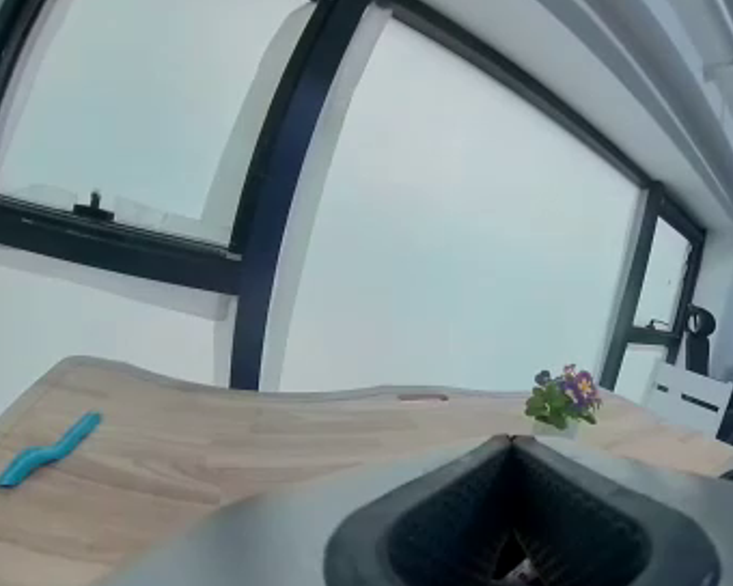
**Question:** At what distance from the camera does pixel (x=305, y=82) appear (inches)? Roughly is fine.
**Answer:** approximately 30 inches

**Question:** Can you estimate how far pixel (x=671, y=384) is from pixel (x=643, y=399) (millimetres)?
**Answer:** approximately 149 millimetres

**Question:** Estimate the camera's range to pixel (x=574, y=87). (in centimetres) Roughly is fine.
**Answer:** approximately 85 centimetres

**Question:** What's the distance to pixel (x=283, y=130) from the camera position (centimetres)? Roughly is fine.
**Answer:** approximately 77 centimetres

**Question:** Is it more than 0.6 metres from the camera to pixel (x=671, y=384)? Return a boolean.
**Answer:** true

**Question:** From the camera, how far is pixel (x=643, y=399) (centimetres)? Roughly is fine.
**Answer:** approximately 101 centimetres

